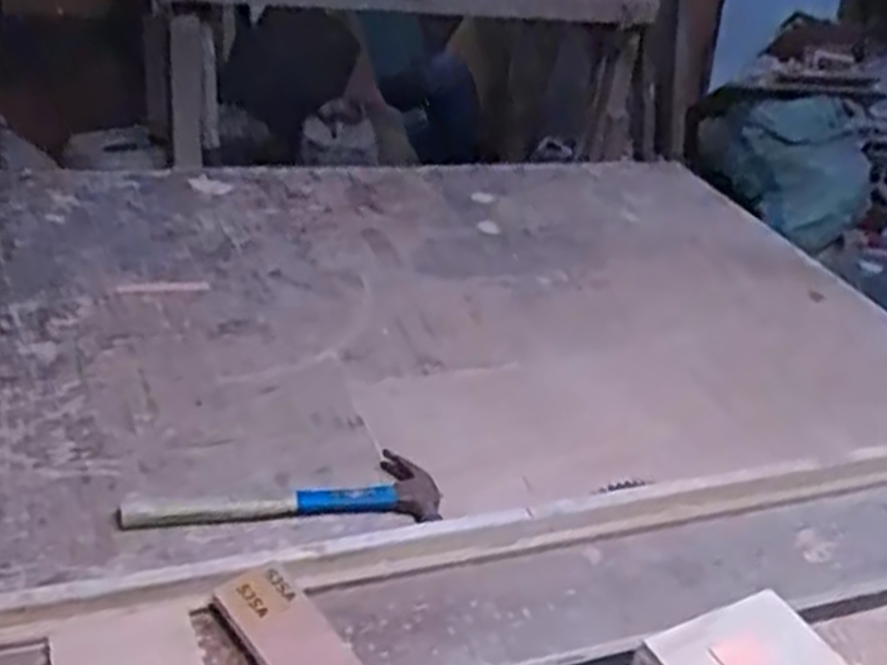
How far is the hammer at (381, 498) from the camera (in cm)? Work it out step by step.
Edges: (121, 504), (441, 494)
True size across the view ≈ 29.6 cm
Size in the image = √((441 - 121)² + (504 - 494)²) = 320 px
Focal length ≈ 950 px
Distance from the camera = focal length · true size / size in the image = 950 · 29.6 / 320 = 87.9 cm
